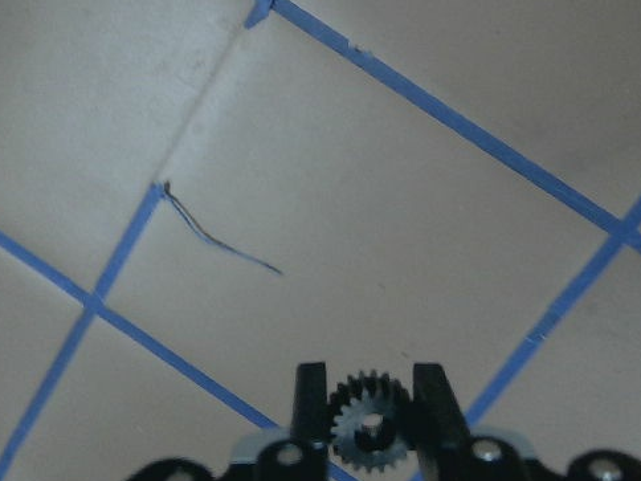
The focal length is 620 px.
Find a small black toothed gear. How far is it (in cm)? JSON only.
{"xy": [367, 406], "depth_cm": 14.0}
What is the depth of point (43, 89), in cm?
40.6
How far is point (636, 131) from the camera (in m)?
0.344
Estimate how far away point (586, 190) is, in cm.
35.5
